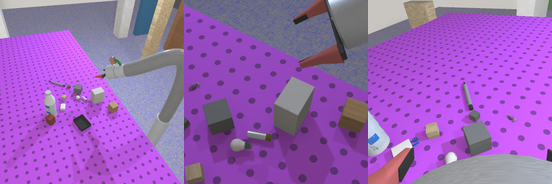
depth to the cube at <477, 138> ... 32.3 centimeters
dist the cube at <477, 138> to the bulb at <451, 157> ... 6.8 centimeters
the bolt at <512, 117> depth value ... 40.1 centimeters
line length the block at <474, 115> to the spot at <473, 87> ... 14.6 centimeters
distance the spot at <475, 61> to the marker at <468, 97> ... 23.9 centimeters
the spot at <400, 47> camera range ... 90.3 centimeters
